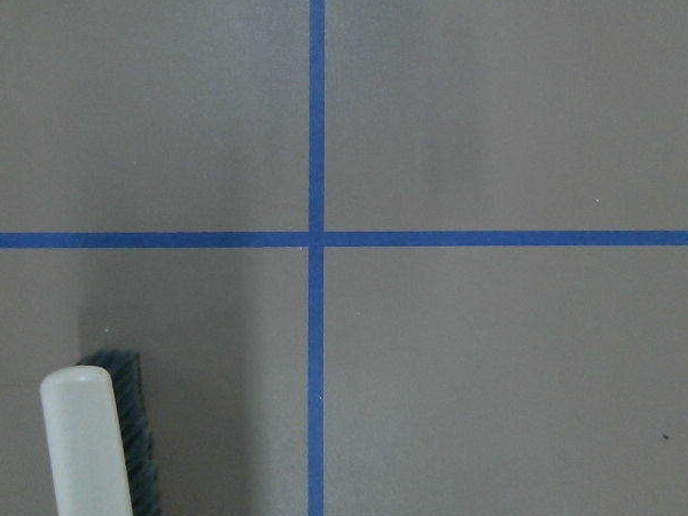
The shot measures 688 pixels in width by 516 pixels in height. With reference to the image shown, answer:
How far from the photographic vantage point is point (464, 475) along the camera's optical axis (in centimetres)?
34.4

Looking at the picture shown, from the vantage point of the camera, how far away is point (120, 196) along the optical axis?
1.098 ft

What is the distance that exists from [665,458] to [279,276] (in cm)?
28.0

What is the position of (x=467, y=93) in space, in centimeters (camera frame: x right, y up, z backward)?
(8.0, 10.6, -34.1)

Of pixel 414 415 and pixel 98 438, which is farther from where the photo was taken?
pixel 414 415

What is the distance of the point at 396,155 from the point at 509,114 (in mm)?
79

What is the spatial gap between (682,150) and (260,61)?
28.1cm

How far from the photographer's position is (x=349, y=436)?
34.1 centimetres

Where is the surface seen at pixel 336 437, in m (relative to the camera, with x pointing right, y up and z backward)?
(-0.005, -0.115, -0.341)

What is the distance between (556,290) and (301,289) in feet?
0.54

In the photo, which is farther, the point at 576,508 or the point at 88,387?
the point at 576,508

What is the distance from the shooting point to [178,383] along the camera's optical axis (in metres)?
0.34

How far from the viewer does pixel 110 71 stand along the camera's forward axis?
33.4 centimetres

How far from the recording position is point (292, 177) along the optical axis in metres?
0.34

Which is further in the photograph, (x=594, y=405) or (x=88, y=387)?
(x=594, y=405)

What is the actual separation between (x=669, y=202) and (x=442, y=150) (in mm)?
154

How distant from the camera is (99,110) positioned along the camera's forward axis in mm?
334

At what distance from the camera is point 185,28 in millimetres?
335

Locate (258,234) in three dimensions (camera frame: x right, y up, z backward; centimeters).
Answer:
(-5.4, 1.5, -33.8)

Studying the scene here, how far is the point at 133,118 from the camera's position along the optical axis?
334 mm

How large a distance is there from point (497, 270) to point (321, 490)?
0.18 m
